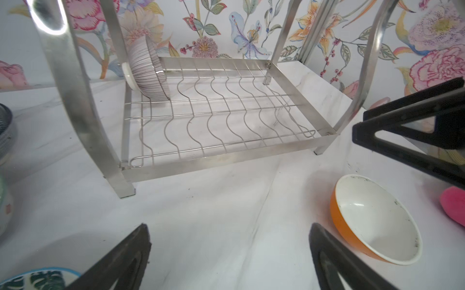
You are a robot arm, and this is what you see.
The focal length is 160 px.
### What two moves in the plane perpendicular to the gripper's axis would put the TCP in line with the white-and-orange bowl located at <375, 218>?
right by 25 centimeters; down by 15 centimeters

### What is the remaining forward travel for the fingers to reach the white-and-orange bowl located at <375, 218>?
~13 centimeters

